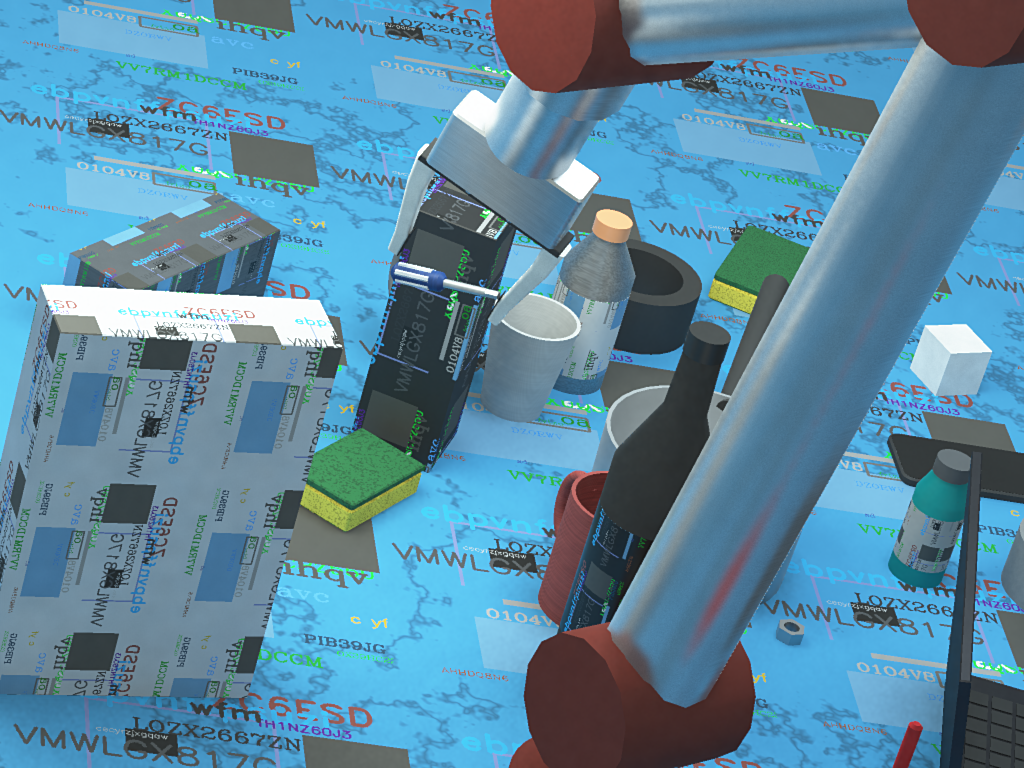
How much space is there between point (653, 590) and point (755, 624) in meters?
0.430

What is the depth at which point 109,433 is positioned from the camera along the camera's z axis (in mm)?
2667

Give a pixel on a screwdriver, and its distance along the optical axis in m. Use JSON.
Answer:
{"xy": [434, 280], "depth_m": 2.856}

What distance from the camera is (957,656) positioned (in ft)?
9.230

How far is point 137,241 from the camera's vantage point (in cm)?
319.1

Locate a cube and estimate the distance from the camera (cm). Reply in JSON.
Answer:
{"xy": [950, 360], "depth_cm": 344.2}

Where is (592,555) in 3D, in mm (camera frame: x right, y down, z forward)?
(57, 121, 2885)

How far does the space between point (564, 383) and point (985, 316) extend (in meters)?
0.491

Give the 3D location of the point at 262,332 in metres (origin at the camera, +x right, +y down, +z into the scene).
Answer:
(-0.164, -0.034, 2.676)

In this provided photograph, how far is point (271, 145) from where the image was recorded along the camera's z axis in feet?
11.605

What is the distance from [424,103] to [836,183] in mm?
392

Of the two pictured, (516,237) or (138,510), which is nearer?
(138,510)

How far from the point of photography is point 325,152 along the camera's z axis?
3552mm

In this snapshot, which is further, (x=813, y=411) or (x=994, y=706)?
(x=994, y=706)

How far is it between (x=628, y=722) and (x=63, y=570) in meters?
0.391

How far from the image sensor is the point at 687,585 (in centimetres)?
263.9

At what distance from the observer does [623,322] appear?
3.373m

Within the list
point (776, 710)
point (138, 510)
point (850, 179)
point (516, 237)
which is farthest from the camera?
point (516, 237)

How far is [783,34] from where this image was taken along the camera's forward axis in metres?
2.492
